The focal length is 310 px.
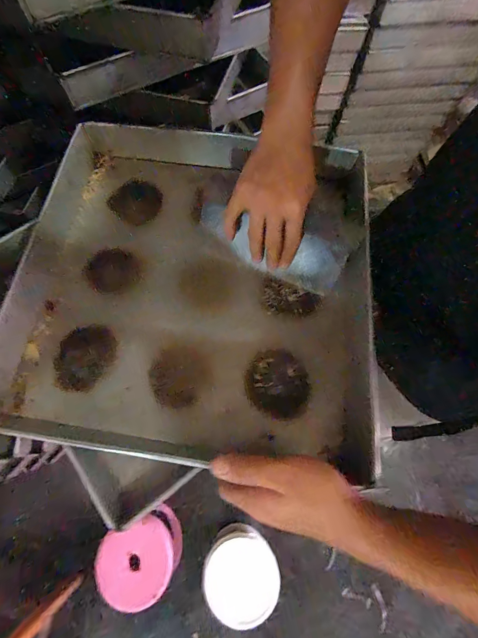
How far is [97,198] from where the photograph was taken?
459mm

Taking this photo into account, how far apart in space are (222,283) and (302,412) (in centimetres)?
18.8

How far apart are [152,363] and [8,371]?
0.17m

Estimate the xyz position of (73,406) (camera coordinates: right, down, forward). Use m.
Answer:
(-0.194, 0.101, 0.367)

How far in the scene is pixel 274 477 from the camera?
0.28 m

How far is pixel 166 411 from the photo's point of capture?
376mm

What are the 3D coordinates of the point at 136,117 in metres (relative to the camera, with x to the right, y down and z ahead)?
(-0.187, -0.366, 0.523)

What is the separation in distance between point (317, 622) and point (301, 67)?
1.52m

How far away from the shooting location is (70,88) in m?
0.44

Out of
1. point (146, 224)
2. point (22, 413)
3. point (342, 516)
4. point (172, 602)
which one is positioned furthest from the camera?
point (172, 602)

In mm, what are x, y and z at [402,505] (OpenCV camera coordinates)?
(139, 158, 301)

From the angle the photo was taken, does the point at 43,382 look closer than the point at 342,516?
No

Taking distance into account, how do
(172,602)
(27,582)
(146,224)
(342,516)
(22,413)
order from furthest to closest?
1. (172,602)
2. (27,582)
3. (146,224)
4. (22,413)
5. (342,516)

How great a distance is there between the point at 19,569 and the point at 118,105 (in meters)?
1.42

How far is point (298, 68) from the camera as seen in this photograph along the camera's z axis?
312 millimetres

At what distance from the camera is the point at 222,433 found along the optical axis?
372mm

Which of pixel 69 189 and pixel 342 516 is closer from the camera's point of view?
pixel 342 516

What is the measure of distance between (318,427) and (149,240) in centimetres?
32.0

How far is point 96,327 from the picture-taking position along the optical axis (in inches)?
15.75

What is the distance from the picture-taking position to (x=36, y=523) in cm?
119.7

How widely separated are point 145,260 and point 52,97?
310 mm

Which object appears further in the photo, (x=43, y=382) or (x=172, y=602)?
(x=172, y=602)

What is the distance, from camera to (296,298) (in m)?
0.42
